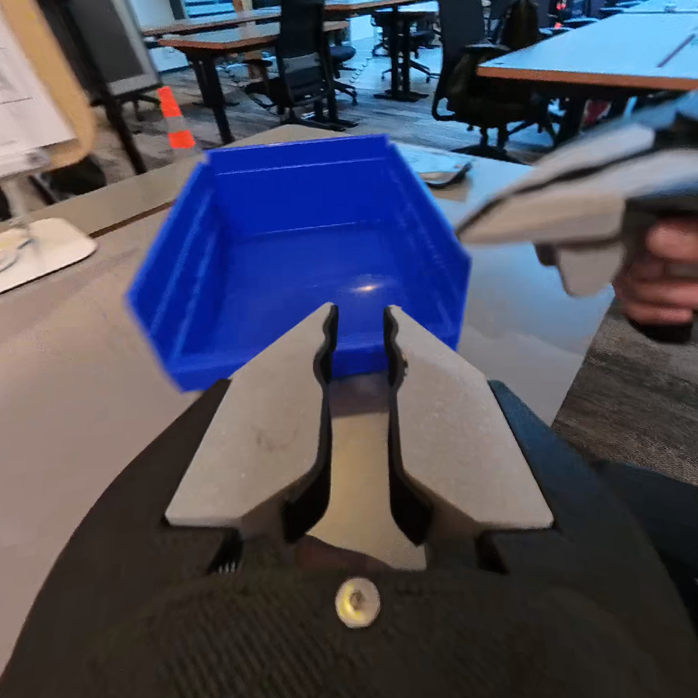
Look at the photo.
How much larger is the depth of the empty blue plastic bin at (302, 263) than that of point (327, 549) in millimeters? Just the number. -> 214
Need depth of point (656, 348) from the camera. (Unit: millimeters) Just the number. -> 1309
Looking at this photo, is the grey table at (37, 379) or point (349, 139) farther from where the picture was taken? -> point (349, 139)
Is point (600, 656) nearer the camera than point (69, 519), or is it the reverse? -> point (600, 656)
